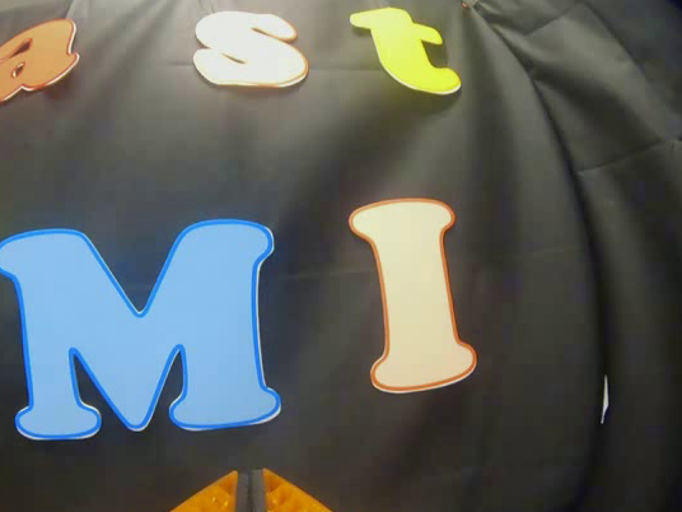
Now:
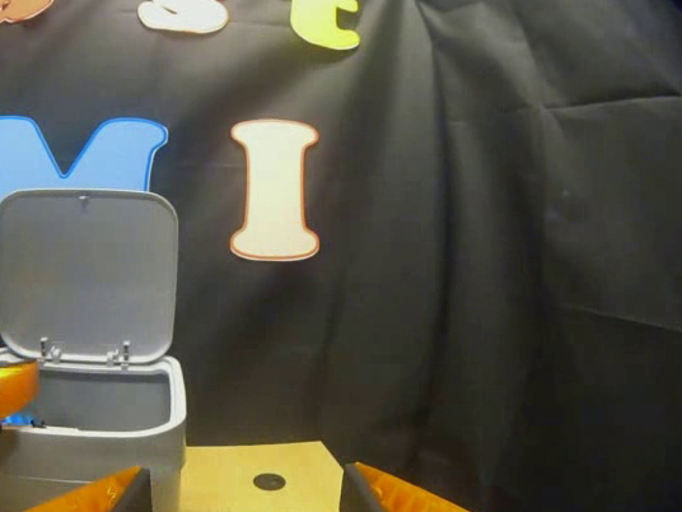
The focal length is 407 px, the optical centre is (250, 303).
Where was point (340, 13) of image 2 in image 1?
[427, 47]
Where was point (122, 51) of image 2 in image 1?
[186, 120]
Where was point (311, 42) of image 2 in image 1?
[411, 88]
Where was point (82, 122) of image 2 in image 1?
[152, 231]
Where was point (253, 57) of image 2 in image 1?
[352, 115]
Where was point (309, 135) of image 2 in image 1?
[443, 215]
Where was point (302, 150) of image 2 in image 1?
[439, 237]
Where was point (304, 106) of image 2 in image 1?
[426, 175]
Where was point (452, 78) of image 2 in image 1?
[567, 115]
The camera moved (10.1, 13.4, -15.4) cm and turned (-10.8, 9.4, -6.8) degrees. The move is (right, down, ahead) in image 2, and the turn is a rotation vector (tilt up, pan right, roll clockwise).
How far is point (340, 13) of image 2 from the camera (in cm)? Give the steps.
In image 1: (427, 47)
Lens distortion: too large to triangulate
Estimated depth ≈ 65.7 cm
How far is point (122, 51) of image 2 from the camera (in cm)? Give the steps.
In image 1: (186, 120)
Lens distortion: too large to triangulate
Estimated depth ≈ 58.7 cm
